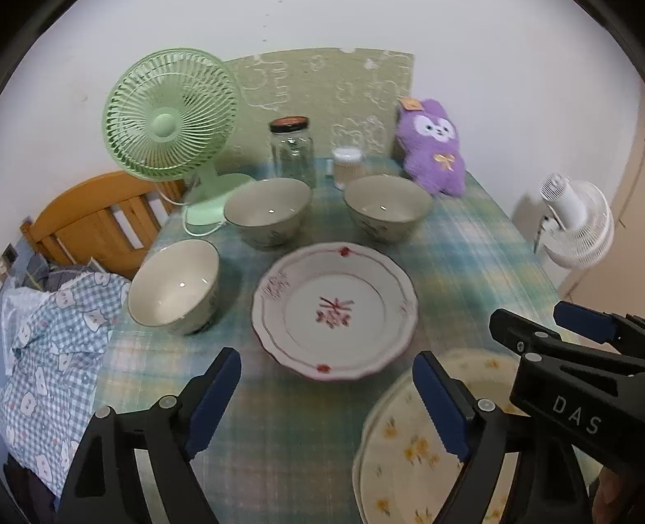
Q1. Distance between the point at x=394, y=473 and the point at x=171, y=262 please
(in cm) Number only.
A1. 32.6

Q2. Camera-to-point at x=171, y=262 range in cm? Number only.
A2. 27.9

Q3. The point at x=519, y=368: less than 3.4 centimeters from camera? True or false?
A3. False

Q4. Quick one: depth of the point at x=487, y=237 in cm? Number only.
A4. 36.7

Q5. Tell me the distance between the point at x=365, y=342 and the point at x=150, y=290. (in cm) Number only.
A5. 26.1

